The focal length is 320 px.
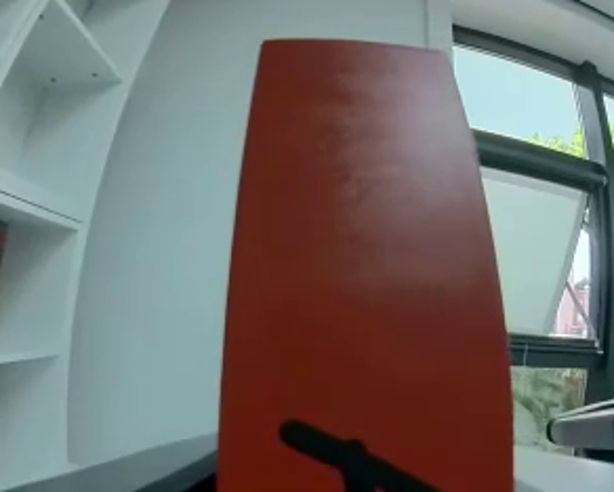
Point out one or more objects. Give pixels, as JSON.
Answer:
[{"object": "red cover", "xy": [362, 312]}]

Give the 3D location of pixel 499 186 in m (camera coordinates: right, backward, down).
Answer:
(0.861, -1.281, -0.286)

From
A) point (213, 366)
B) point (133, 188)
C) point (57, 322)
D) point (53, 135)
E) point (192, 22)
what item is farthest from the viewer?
point (192, 22)

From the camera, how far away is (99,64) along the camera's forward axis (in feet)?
1.869

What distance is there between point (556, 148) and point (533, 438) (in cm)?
139.8

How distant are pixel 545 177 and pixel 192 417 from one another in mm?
1708

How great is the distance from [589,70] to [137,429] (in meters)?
2.603

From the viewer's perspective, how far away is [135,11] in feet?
2.246

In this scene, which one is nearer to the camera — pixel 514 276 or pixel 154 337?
pixel 154 337

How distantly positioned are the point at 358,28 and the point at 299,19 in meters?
0.218

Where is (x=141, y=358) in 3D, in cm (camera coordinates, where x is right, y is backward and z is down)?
(-49.3, -85.0, 32.4)

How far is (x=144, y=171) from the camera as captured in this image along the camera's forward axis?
3.175 ft

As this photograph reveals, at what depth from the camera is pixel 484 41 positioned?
136.5 cm

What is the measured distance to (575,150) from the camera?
50.64 inches

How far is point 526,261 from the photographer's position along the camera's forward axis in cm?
121.7

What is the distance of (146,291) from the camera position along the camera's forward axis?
89.0 centimetres

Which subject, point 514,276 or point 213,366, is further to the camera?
point 514,276

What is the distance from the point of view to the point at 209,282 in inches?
34.97
